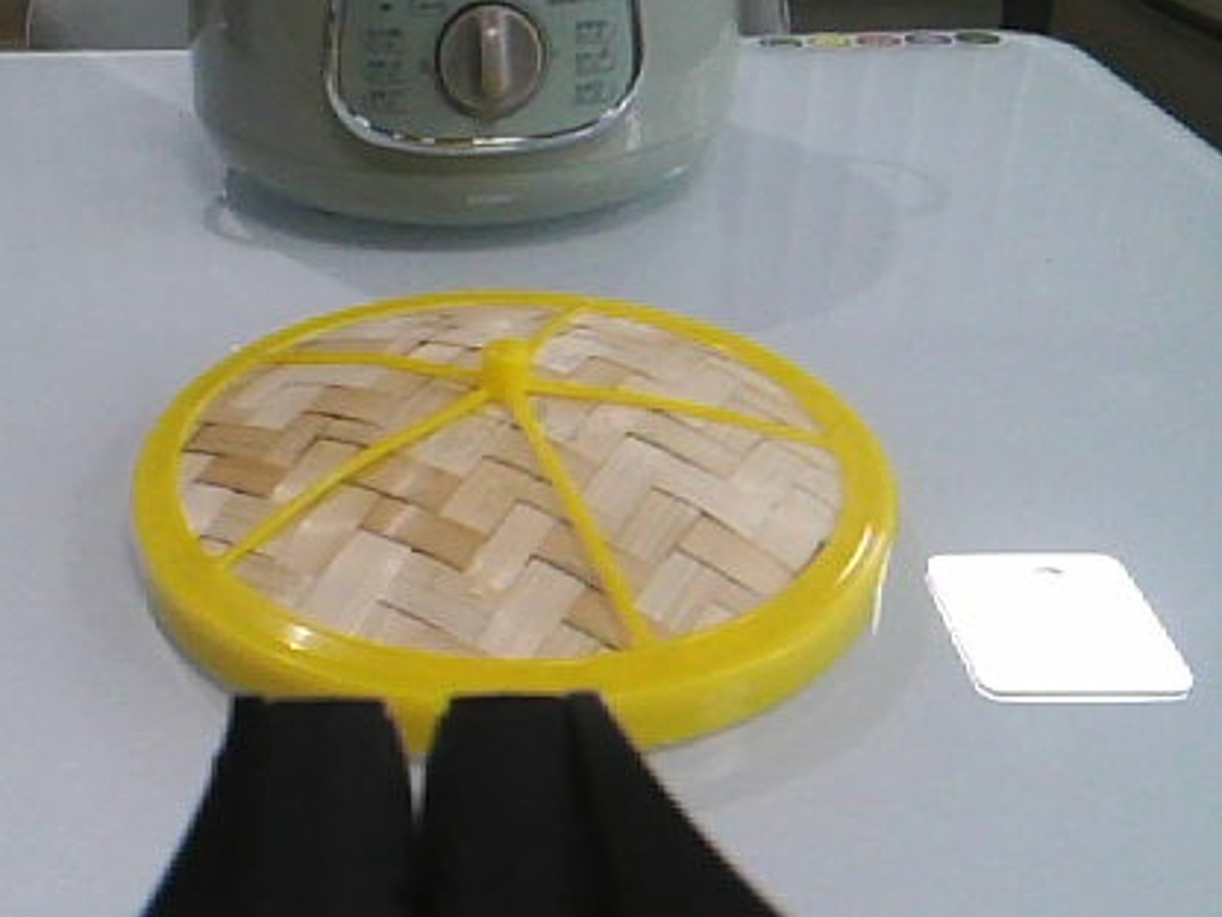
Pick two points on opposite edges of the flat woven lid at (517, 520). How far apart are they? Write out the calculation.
Actual size ≈ 21.3 cm
Endpoints: (133, 520), (897, 520)
Apparent size = 897 − 133 = 764 px
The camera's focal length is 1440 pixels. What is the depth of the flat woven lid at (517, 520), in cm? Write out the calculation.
Depth = focal length × actual size ÷ apparent size = 1440 × 21.3 ÷ 764 = 40.1 cm
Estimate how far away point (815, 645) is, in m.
0.363
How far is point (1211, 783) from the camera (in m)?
0.340
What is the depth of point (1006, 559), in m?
0.417
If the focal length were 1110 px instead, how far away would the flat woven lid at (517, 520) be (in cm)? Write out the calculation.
Depth = focal length × actual size ÷ apparent size = 1110 × 21.3 ÷ 764 = 30.9 cm
